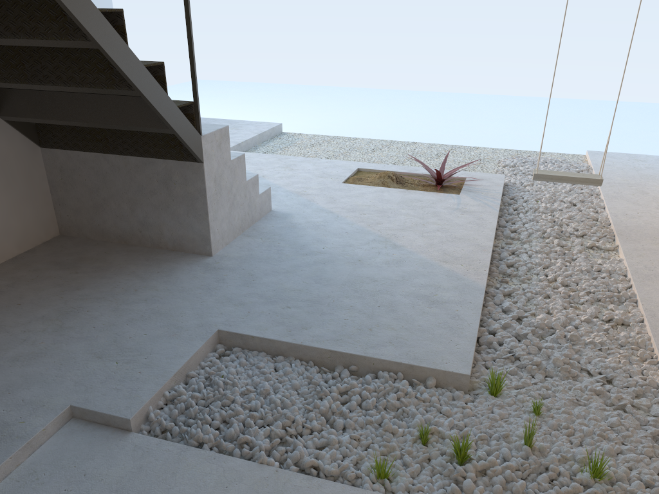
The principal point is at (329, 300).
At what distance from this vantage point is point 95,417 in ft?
7.22

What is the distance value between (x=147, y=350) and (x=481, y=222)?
8.48 feet

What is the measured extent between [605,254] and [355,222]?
1.71 m

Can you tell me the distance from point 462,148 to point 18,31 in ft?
17.2

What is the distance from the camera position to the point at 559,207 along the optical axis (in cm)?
468

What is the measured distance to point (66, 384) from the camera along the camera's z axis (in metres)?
2.34

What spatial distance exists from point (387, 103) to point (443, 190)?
9.57 meters

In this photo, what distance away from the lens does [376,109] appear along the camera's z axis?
42.4 feet

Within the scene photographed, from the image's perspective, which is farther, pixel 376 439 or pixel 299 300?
pixel 299 300

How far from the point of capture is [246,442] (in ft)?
7.03

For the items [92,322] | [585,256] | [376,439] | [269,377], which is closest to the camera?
[376,439]

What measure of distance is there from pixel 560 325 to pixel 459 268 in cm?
69

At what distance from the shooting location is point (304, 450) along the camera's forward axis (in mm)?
2098

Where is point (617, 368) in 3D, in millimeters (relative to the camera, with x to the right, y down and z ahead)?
(1316, 312, 2597)

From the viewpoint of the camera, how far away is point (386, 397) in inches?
95.0

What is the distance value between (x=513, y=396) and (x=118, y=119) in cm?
240

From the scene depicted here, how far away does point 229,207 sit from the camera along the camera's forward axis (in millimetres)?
3632

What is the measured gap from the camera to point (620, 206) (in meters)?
4.66

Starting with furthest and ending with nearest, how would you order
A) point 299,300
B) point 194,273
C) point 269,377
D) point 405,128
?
point 405,128
point 194,273
point 299,300
point 269,377

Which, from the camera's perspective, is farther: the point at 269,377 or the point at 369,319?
the point at 369,319

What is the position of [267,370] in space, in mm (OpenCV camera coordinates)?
(-281, 317, 2567)

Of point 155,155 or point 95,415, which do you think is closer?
point 95,415

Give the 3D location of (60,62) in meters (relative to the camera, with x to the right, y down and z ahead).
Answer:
(-1.25, -1.11, 2.65)
